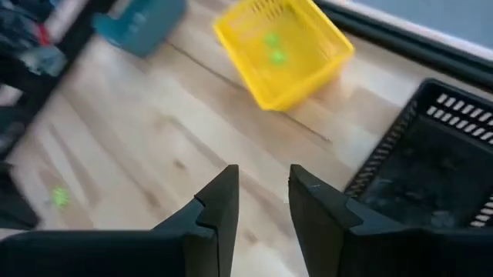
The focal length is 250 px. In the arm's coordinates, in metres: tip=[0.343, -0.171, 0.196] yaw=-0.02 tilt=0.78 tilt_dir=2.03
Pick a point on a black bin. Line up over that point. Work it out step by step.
Black bin: at (431, 155)
Spot straight below the gripper: (328, 205)
Gap right in the image ≈ 0.106 m
Gap up in the image ≈ 0.047 m
Image right, in the arm's axes = (cos(yaw), sin(yaw)) = (cos(-0.02), sin(-0.02)) = (1.000, -0.020)
Image up, in the arm's axes = (-sin(yaw), cos(yaw)) = (0.020, 1.000)
Move = gap right × image right + gap up × image up = 0.106 × (1.000, -0.020) + 0.047 × (0.020, 1.000) = (0.107, 0.045) m
New position = tip + move = (0.343, -0.171) + (0.107, 0.045) = (0.450, -0.126) m
Distance to move = √(0.107² + 0.045²) = 0.116 m
Lined up already (within 0.02 m)? 0.116 ≥ 0.02, so no
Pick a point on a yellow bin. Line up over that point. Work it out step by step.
Yellow bin: at (281, 49)
Spot straight below the gripper: (328, 205)
Gap right in the image ≈ -0.040 m
Gap up in the image ≈ 0.210 m
Image right, in the arm's axes = (cos(yaw), sin(yaw)) = (cos(-0.02), sin(-0.02)) = (1.000, -0.020)
Image up, in the arm's axes = (-sin(yaw), cos(yaw)) = (0.020, 1.000)
Move = gap right × image right + gap up × image up = -0.040 × (1.000, -0.020) + 0.210 × (0.020, 1.000) = (-0.036, 0.211) m
New position = tip + move = (0.343, -0.171) + (-0.036, 0.211) = (0.307, 0.040) m
Distance to move = √((-0.036)² + 0.211²) = 0.214 m
Lined up already (within 0.02 m)? 0.214 ≥ 0.02, so no
